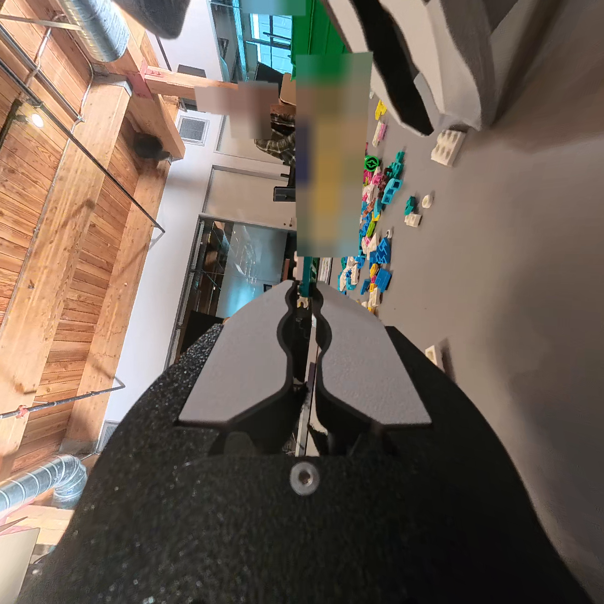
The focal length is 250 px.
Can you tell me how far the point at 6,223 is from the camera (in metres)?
2.340

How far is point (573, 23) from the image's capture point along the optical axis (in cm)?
8.6

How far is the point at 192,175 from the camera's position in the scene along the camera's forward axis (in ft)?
14.229

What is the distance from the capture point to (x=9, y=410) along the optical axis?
7.615 feet

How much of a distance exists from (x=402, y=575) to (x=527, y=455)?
0.228 ft

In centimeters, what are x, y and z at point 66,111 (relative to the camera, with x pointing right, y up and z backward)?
(-256.6, 207.3, -275.8)

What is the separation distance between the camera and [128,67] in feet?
9.639

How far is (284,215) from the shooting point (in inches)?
174.52

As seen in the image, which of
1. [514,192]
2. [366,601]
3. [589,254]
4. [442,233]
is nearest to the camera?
[366,601]

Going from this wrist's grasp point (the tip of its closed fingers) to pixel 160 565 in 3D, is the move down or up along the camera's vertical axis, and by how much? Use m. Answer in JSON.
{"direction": "down", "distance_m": 0.050}

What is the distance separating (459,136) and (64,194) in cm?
383.3

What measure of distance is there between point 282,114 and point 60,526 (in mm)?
4674

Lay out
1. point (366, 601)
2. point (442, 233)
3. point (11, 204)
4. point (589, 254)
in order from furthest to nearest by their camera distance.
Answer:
point (11, 204) > point (442, 233) > point (589, 254) > point (366, 601)

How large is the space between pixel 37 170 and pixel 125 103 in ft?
4.257

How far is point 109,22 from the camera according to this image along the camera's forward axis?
212.7 cm

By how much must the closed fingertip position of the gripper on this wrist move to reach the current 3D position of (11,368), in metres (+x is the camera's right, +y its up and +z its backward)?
(-2.724, -0.636, -2.232)

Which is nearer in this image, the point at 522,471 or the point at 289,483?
the point at 289,483

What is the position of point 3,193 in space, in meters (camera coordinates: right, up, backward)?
(-2.697, 0.979, -2.288)

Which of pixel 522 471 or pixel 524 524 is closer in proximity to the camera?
pixel 524 524

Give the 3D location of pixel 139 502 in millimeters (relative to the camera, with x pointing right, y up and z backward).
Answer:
(-30, -37, -46)

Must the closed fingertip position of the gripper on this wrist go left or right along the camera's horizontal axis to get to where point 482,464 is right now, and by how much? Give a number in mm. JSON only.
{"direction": "right", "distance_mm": 39}

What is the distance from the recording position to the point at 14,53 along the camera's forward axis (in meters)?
2.217

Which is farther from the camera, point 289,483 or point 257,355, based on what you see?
point 257,355

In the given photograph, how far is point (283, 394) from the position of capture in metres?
0.070

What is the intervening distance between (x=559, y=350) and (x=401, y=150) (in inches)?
8.42

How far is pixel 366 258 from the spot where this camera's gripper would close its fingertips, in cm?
16.3

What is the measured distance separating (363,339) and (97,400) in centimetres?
463.0
